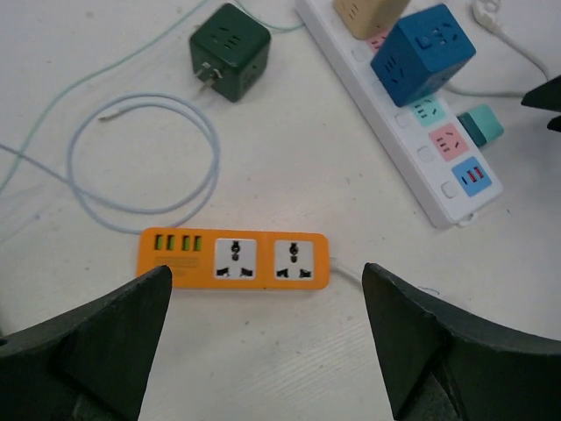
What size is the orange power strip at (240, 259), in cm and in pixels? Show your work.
Physical size ≈ 15.6 cm
Endpoints: (139, 256), (329, 262)
Apparent size = √((329 - 139)² + (262 - 256)²) = 190 px
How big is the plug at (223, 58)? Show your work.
Physical size ≈ 7.4 cm
Endpoints: (204, 81), (255, 21)
Apparent size = √((255 - 204)² + (81 - 21)²) = 79 px
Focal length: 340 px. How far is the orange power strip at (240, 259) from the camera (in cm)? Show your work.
Depth = focal length × physical size / apparent size = 340 × 15.6 / 190 = 27.9 cm
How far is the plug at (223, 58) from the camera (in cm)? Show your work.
Depth = focal length × physical size / apparent size = 340 × 7.4 / 79 = 31.8 cm
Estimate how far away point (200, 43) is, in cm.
29.8
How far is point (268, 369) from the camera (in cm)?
29.3
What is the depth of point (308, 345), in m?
0.303
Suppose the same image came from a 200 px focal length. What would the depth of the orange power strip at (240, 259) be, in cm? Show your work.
Depth = focal length × physical size / apparent size = 200 × 15.6 / 190 = 16.4 cm
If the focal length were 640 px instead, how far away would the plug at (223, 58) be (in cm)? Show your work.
Depth = focal length × physical size / apparent size = 640 × 7.4 / 79 = 59.9 cm
